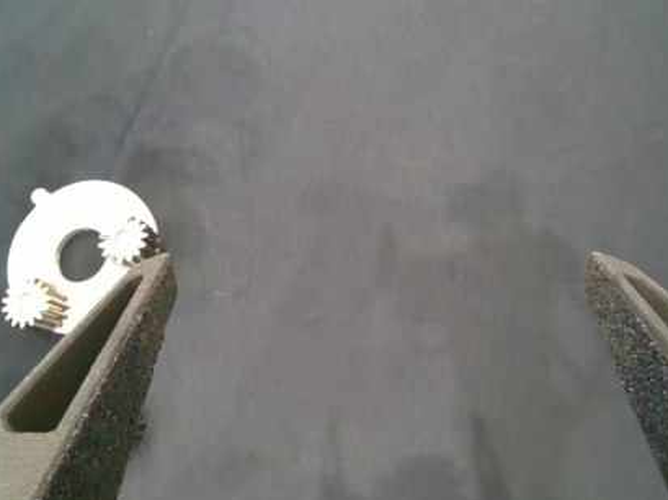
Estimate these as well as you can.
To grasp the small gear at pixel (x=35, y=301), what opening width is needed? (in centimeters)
5.0
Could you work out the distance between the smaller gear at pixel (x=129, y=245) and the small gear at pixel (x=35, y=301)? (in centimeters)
8.6
